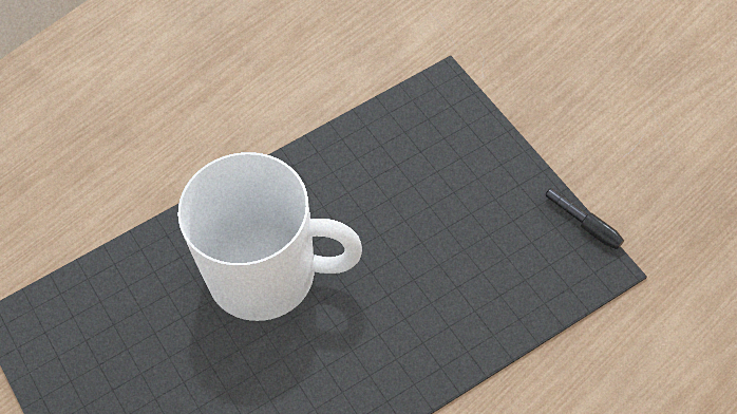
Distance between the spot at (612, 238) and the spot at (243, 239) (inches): 9 inches
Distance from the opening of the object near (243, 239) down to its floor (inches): 3 inches
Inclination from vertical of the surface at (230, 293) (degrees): 2 degrees
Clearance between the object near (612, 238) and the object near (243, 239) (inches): 5 inches
